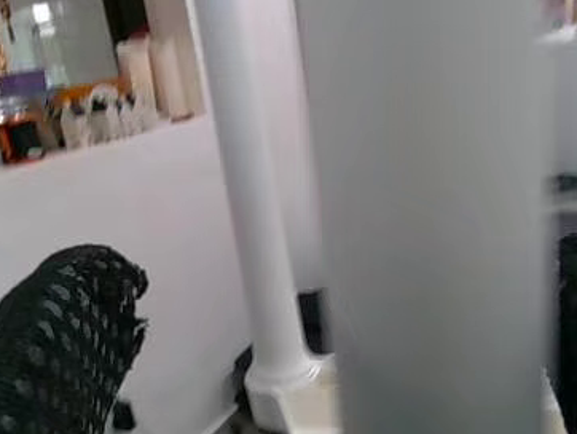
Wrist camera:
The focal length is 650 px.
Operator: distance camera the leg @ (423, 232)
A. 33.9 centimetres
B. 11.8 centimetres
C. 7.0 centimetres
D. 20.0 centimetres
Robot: C. 7.0 centimetres
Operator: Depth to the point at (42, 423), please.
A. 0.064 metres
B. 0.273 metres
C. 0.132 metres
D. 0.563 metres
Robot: A. 0.064 metres
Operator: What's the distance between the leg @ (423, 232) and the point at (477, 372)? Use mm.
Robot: 18 millimetres.
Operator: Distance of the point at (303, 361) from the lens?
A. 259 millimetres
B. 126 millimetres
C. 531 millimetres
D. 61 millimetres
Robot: C. 531 millimetres
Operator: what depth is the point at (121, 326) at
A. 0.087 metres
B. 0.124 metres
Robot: A. 0.087 metres
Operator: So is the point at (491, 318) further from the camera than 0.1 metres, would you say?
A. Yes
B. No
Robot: B. No
